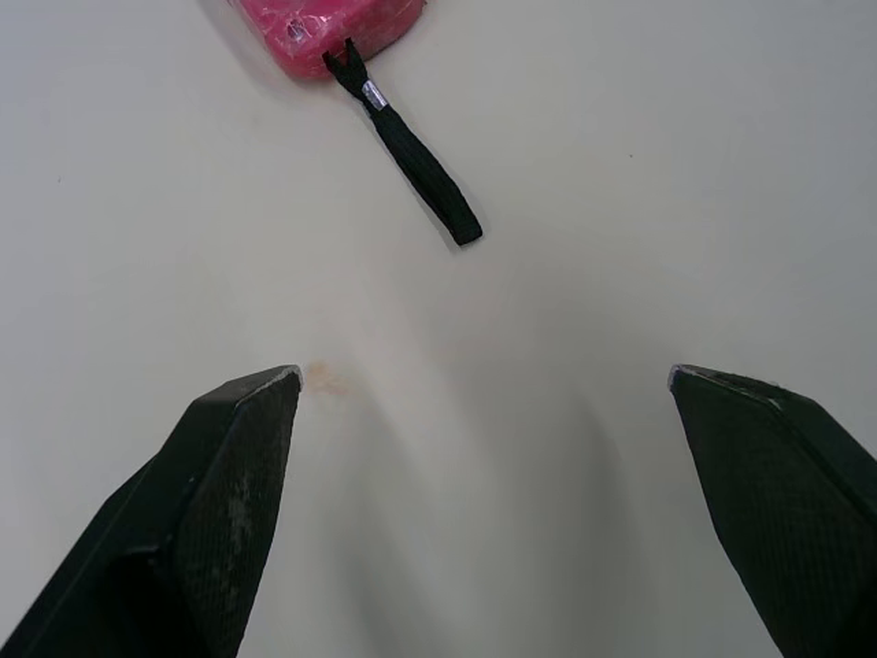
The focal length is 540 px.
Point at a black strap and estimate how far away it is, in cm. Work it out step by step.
Pixel: (411, 159)
Opposite edges: (342, 59), (474, 240)
Span in the image = sqrt((474 - 342)^2 + (240 - 59)^2) = 224 px
Physical span ≈ 6.4 cm
Distance = focal length * physical span / span in the image = 540 * 6.4 / 224 = 15.4 cm
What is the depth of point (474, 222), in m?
0.143
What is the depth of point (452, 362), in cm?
13.8
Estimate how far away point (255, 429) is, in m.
0.077
